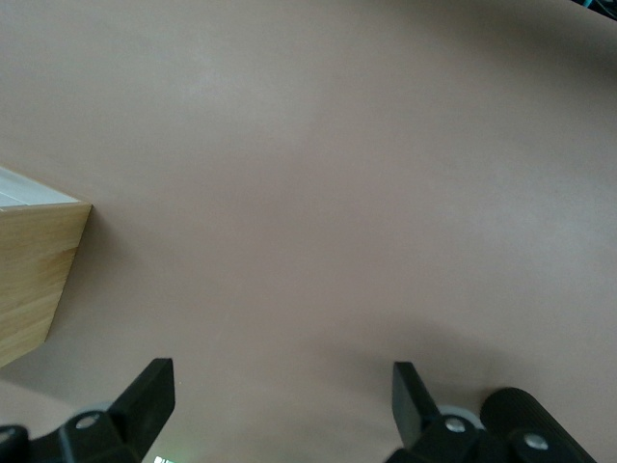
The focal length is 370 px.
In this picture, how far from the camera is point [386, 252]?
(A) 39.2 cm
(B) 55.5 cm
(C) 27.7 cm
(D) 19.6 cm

B

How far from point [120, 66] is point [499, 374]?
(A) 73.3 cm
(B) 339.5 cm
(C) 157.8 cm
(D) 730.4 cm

A

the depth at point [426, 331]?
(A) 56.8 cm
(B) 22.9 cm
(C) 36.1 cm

A

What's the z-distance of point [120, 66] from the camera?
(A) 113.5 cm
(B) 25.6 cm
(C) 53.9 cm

C

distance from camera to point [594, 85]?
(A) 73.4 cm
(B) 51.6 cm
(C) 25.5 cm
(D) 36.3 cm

B

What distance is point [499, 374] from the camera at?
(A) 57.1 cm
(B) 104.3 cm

A

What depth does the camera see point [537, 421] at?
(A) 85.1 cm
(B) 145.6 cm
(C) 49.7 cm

C

